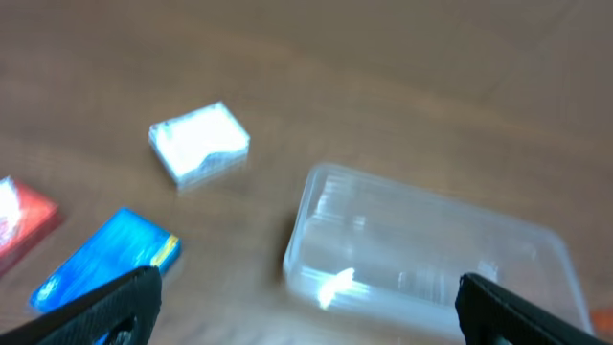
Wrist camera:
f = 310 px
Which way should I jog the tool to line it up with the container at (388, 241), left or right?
I'm going with right.

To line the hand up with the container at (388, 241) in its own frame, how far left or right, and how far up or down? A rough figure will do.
You'd move 11 cm right and 20 cm down.

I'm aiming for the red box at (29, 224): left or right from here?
From what I can see, left.

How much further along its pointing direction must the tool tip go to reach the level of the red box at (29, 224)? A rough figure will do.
Around 19 cm to go.

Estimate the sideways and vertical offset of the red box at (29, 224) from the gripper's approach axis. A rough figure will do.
Shift 28 cm left and 11 cm down.

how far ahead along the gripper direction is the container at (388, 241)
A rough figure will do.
Around 28 cm forward.

